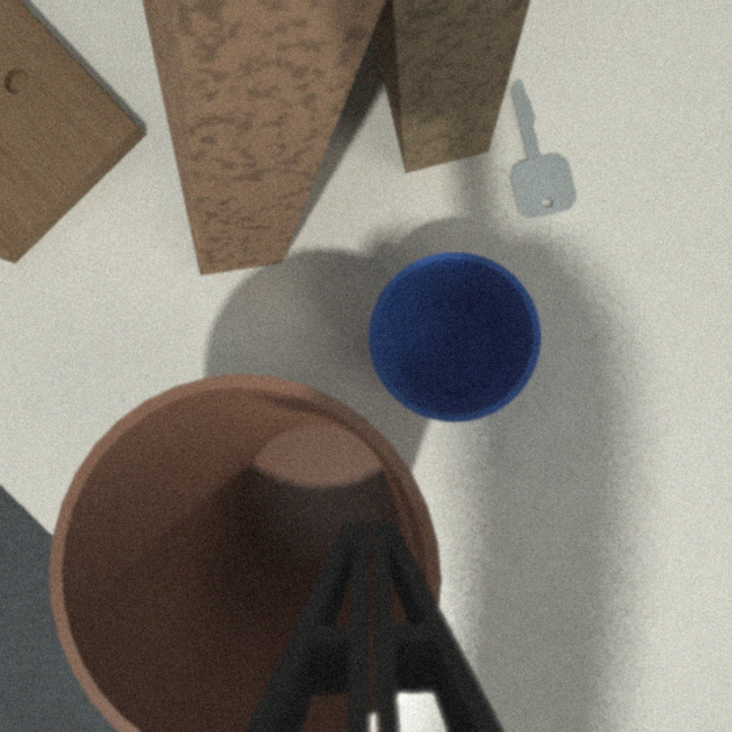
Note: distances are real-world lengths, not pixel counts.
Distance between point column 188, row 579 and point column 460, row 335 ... 12.7cm
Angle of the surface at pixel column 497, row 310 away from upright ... 13°
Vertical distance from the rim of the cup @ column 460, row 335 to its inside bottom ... 4.3cm
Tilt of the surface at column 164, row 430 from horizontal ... 82°
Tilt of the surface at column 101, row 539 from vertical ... 8°
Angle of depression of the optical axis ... 84°
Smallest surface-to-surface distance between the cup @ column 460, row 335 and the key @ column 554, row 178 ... 3.9cm
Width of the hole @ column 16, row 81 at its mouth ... 1.1cm
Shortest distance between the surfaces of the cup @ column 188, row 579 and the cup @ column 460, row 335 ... 1.3cm
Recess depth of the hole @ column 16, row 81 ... 0.3cm
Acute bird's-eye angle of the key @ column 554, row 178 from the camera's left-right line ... 78°
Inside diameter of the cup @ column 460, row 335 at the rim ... 4.9cm
